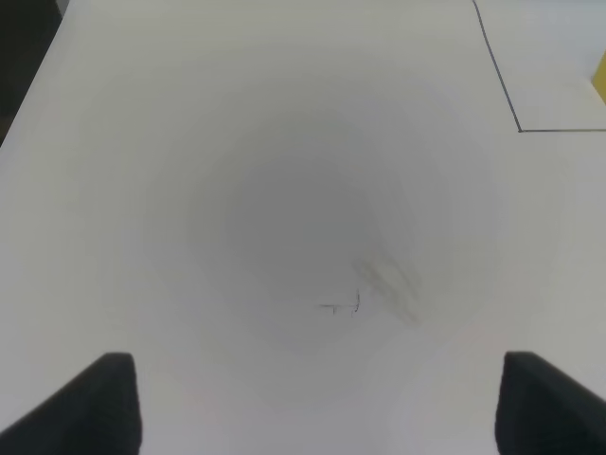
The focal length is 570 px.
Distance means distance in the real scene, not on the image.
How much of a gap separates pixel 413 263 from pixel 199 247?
16.2 cm

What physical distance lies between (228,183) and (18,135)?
0.658 ft

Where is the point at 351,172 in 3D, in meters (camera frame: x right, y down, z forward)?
(0.042, -0.044, 0.484)

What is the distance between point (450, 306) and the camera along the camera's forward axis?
15.93 inches

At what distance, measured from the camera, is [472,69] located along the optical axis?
22.22 inches

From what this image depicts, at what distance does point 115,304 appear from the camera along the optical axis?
409 millimetres

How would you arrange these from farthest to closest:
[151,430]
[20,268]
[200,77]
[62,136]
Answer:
[200,77]
[62,136]
[20,268]
[151,430]

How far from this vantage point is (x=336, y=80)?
1.832 ft

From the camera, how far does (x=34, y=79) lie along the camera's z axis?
1.857ft

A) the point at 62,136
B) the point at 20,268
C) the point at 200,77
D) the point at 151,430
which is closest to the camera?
the point at 151,430

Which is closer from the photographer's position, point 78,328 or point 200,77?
point 78,328

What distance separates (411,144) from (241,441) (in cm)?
28.5

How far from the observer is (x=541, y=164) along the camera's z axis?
0.486 meters

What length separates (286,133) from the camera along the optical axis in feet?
1.686

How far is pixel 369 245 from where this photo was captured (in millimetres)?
437

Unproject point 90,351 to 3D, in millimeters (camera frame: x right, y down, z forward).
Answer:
(-141, 84, 387)

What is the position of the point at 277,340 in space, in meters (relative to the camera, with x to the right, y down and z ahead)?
(-0.016, 0.079, 0.390)

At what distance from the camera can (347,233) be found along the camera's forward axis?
44.5cm

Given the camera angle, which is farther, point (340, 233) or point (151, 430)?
point (340, 233)

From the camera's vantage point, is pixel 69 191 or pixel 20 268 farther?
pixel 69 191

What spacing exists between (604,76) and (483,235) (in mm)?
229

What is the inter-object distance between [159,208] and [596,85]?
0.419 metres

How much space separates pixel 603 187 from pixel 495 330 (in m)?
0.170
